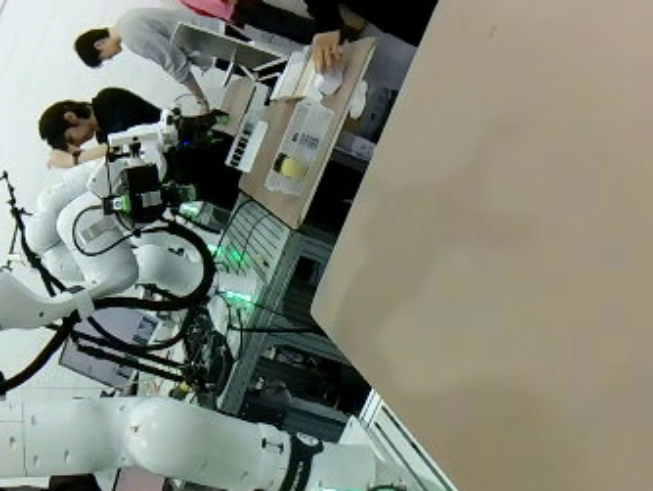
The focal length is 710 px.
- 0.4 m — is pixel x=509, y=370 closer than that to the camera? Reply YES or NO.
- NO.
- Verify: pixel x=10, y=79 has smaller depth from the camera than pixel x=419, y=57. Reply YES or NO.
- NO.
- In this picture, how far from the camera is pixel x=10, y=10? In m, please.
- Approximately 3.583 m.
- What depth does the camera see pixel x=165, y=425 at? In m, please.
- Approximately 0.912 m.
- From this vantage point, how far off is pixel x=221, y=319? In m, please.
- Approximately 2.212 m.
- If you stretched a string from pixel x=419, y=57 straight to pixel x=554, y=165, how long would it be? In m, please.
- Approximately 0.523 m.
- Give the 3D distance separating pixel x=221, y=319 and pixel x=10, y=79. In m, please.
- Approximately 2.384 m.
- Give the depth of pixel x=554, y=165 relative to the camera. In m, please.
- Approximately 0.694 m.
